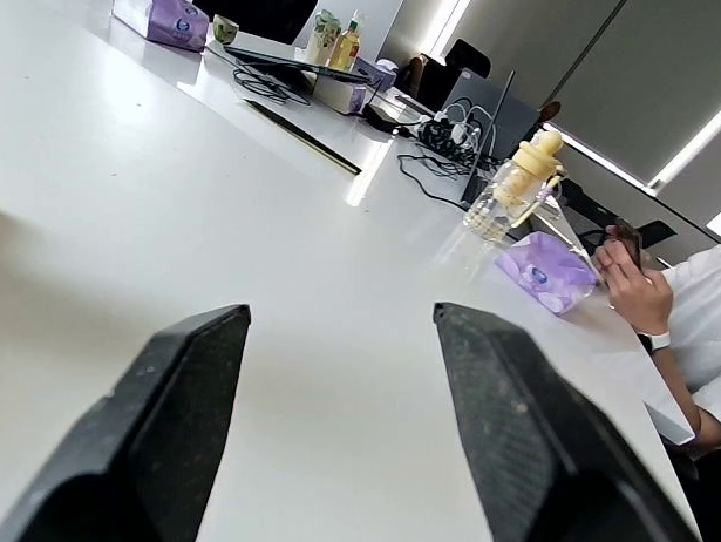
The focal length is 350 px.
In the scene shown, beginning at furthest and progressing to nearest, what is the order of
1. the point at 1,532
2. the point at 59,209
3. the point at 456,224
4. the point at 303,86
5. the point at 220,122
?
the point at 303,86
the point at 456,224
the point at 220,122
the point at 59,209
the point at 1,532

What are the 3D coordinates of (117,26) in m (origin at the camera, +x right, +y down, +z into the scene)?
(-0.373, -0.376, 0.559)

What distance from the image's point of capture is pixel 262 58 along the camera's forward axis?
0.733 m

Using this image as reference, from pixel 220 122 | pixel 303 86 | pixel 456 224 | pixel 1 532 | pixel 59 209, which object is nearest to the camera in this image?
pixel 1 532

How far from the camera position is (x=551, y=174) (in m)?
0.555

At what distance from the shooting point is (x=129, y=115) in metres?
0.349

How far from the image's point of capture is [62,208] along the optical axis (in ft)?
0.727

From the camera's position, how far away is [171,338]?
7.0cm

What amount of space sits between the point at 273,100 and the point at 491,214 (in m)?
0.425

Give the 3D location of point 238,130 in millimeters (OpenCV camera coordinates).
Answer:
(-152, -174, 452)

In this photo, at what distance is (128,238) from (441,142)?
890mm

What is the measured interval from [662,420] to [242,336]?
0.538m

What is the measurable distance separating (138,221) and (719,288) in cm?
96.7

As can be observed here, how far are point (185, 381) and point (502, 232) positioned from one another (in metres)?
0.609

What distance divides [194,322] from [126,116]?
1.183 feet

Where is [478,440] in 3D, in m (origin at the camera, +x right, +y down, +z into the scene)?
(0.024, 0.035, 0.072)

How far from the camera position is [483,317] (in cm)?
8.0

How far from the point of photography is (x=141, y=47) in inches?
20.95

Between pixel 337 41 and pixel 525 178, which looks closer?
pixel 525 178

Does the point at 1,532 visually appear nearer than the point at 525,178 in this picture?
Yes

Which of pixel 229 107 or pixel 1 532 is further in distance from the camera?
pixel 229 107

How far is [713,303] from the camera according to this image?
0.691m

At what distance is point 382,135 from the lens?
0.845m
